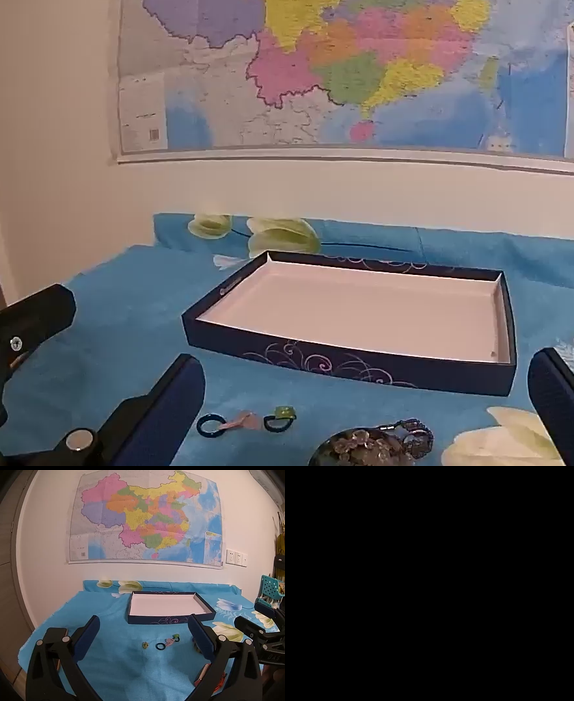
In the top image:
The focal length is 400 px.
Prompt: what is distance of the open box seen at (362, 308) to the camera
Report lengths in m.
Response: 0.414 meters

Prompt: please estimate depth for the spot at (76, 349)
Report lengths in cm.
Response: 36.9 centimeters

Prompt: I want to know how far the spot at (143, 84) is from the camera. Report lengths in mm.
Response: 681 millimeters

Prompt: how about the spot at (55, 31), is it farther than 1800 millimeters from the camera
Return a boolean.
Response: false

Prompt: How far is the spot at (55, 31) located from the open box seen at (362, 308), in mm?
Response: 950 millimeters

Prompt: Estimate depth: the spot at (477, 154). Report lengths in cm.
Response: 47.1 centimeters

